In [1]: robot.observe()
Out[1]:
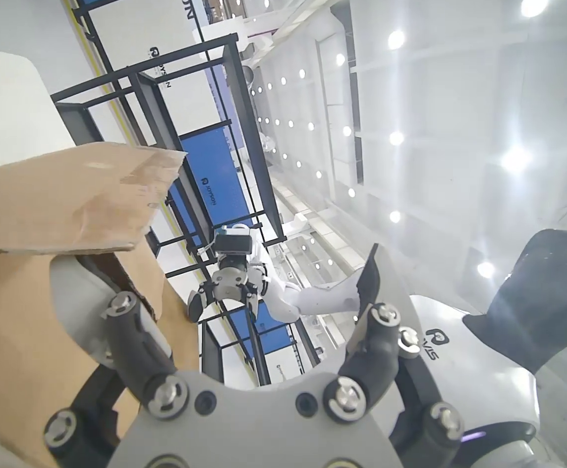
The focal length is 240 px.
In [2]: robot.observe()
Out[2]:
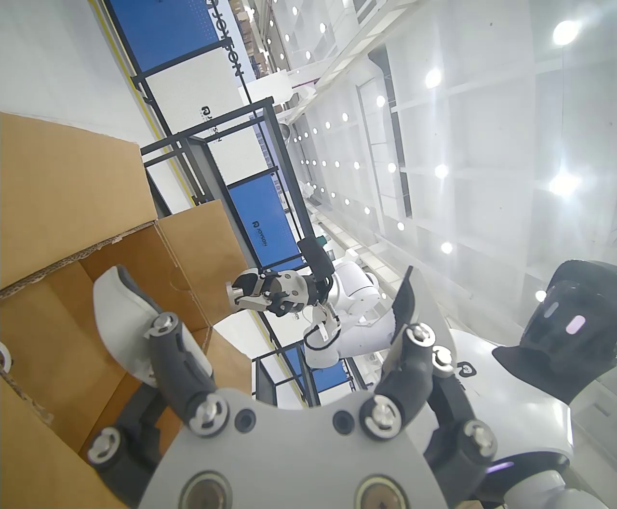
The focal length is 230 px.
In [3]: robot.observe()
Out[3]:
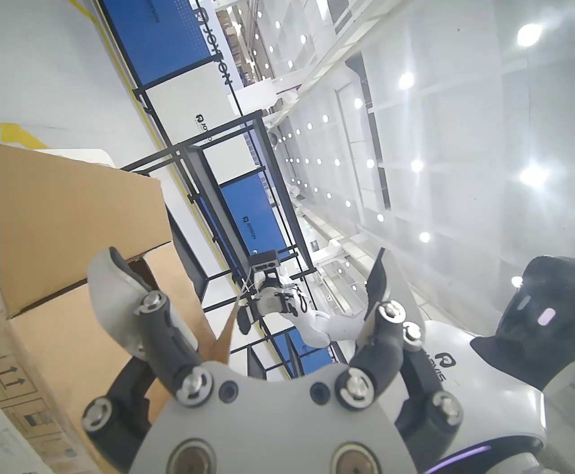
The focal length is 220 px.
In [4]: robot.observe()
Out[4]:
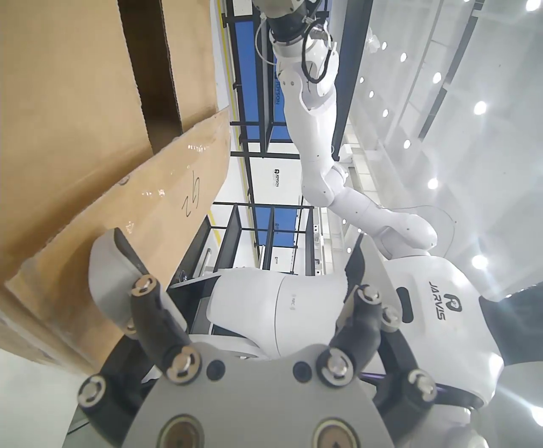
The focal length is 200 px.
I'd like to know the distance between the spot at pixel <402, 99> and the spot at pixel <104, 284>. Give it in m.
6.53m
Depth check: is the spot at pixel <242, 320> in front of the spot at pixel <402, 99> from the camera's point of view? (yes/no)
yes
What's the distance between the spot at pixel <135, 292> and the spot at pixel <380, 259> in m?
0.11m
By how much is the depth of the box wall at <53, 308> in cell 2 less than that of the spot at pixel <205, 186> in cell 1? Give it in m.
2.50m
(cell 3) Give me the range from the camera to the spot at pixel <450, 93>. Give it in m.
3.43m
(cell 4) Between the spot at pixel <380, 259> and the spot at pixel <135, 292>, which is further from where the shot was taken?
the spot at pixel <380, 259>
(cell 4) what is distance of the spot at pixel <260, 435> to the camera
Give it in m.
0.04m
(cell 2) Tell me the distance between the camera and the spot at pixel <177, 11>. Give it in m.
2.15m
